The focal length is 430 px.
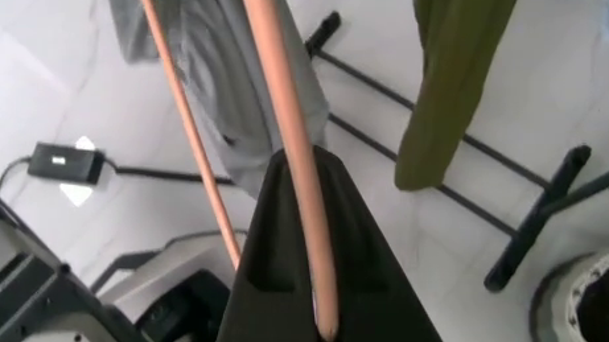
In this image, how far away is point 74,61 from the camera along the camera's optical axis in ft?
4.366

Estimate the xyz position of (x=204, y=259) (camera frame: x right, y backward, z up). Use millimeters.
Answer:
(-201, -831, -176)

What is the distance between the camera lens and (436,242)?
3.470ft

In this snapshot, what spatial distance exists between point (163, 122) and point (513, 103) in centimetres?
96.7

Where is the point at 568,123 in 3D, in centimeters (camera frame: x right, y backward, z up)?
(65.6, -111.5, 11.9)

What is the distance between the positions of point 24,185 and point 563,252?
1.453 metres

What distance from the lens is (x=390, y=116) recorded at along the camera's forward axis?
1.173 meters

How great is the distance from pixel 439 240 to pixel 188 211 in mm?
647

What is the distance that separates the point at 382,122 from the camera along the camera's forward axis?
46.05 inches

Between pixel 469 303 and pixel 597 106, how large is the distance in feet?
1.961

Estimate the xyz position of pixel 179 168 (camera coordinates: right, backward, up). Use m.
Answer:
(-0.358, -1.179, 0.007)

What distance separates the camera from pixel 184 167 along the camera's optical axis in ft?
3.867

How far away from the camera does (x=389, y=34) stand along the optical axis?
1261 mm

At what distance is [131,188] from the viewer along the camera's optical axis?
117.1cm

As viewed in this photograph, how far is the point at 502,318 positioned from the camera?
0.991 m

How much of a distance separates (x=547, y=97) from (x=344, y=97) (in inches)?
20.49

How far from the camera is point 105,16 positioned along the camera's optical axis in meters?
1.390

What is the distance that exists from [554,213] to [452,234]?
217mm

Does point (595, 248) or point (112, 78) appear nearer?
point (595, 248)
